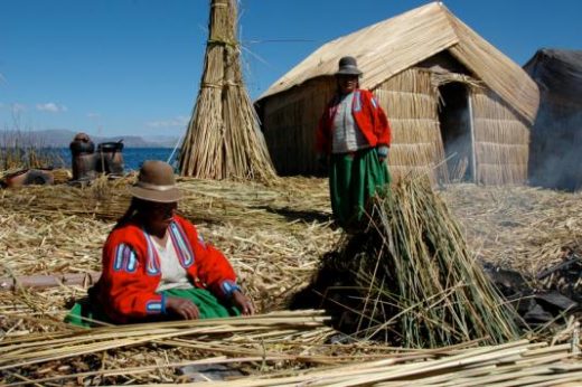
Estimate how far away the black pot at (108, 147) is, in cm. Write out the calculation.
Edge pixels: (97, 147), (124, 146)
Physical size ≈ 29.5 cm
Size in pixels = sqrt((124 - 97)^2 + (147 - 146)^2) = 27 px
Focal length ≈ 630 px
Distance from the camera = focal length * physical size / size in pixels = 630 * 29.5 / 27 = 688.3 cm
